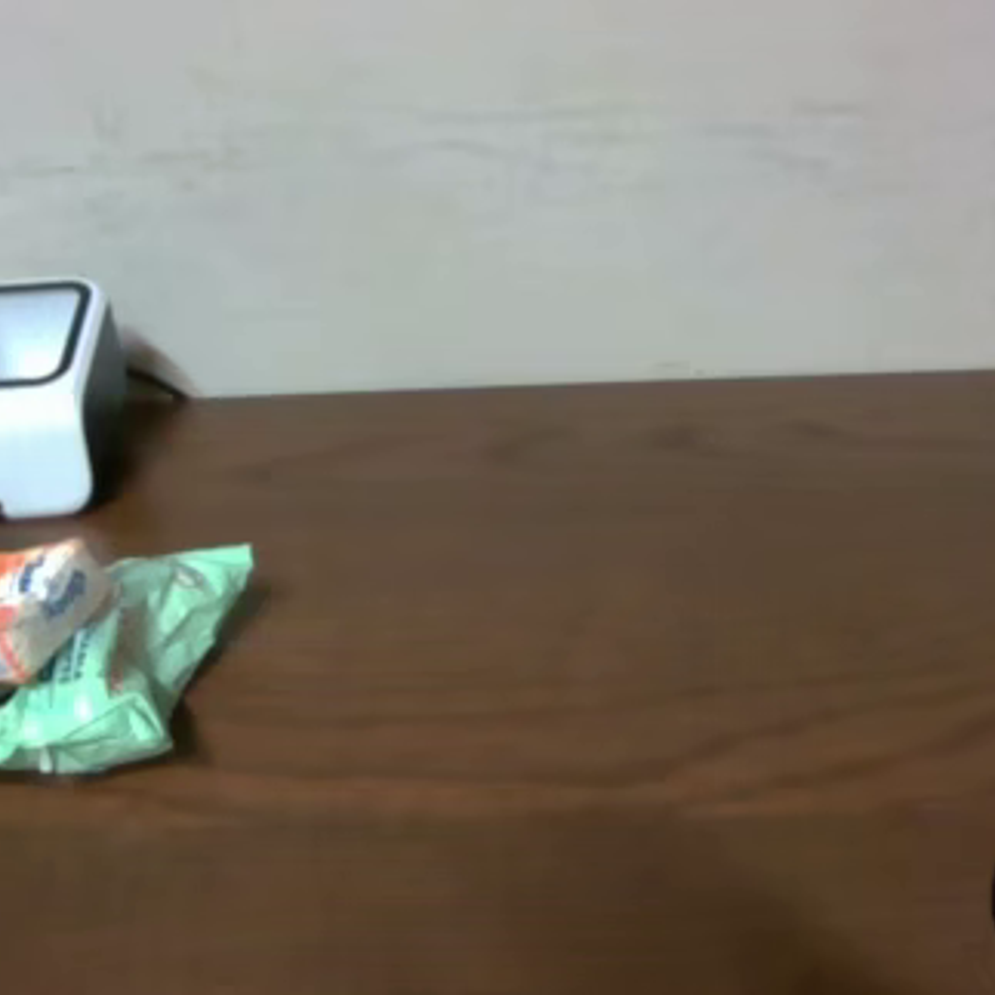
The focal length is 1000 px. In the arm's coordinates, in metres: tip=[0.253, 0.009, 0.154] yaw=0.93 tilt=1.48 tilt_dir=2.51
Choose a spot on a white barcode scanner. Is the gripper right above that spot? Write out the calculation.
White barcode scanner: pixel (13, 426)
Where the gripper would land: below the image
Offset right in the image ≈ -0.218 m
Offset up in the image ≈ 0.369 m
Image right, in the arm's axes = (cos(yaw), sin(yaw)) = (cos(0.93), sin(0.93)) = (0.598, 0.802)
Image up, in the arm's axes = (-sin(yaw), cos(yaw)) = (-0.802, 0.598)
Move = offset right × image right + offset up × image up = -0.218 × (0.598, 0.802) + 0.369 × (-0.802, 0.598) = (-0.426, 0.046) m
Target = tip + move = (0.253, 0.009) + (-0.426, 0.046) = (-0.173, 0.055) m
Distance to move = √((-0.426)² + 0.046²) = 0.428 m
Lined up (within 0.02 m)? 0.428 ≥ 0.02, so no
